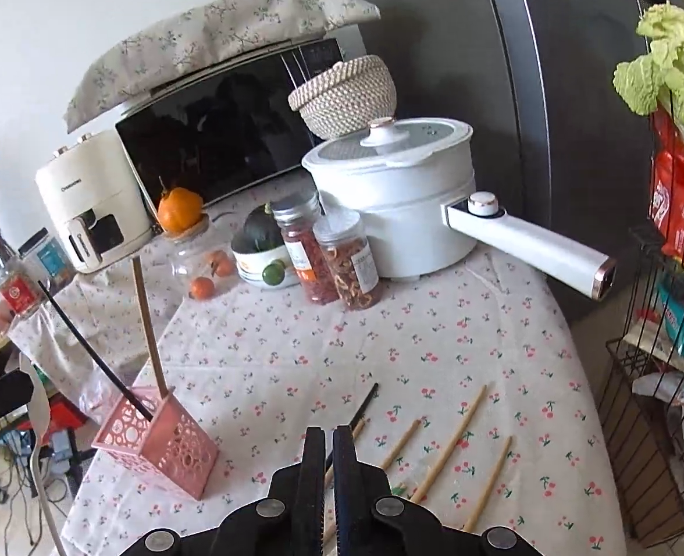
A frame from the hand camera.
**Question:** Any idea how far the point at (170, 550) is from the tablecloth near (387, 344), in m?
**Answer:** 0.362

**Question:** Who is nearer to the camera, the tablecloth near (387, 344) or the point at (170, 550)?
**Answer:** point at (170, 550)

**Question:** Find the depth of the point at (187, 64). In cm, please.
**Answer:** 51.5

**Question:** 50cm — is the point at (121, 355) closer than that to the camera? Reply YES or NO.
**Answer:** NO

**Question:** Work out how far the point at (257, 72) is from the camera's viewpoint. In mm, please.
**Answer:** 581

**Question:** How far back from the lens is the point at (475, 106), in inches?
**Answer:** 23.4

